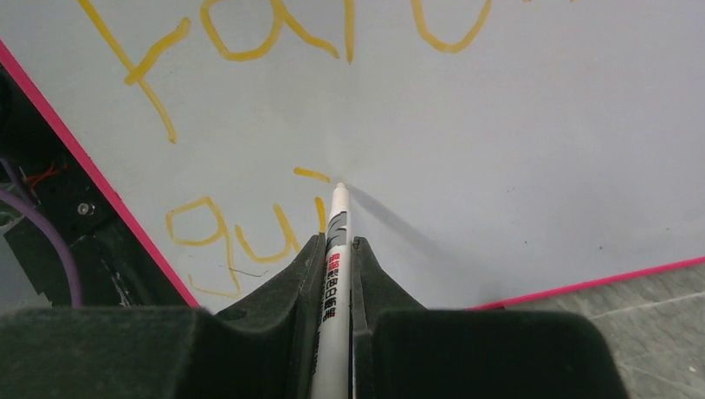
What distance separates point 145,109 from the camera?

0.162 metres

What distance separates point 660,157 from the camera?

0.202 metres

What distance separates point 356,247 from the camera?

0.131 metres

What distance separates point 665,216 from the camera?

0.229 metres

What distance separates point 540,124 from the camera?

0.184 metres

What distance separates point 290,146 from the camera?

0.179 metres

